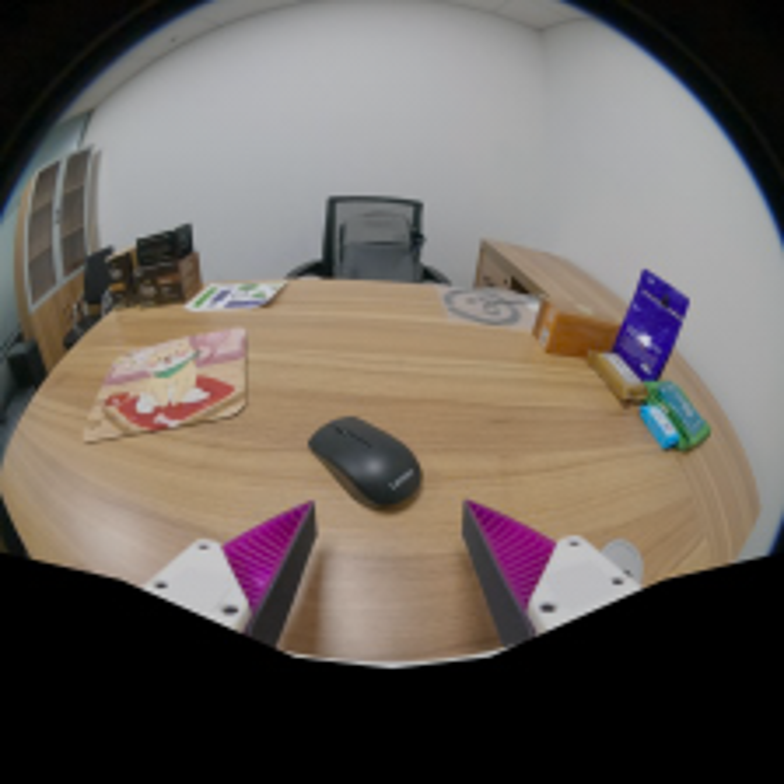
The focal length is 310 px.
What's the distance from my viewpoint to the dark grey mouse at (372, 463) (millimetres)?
About 235 mm.
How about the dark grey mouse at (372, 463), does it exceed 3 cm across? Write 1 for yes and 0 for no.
1
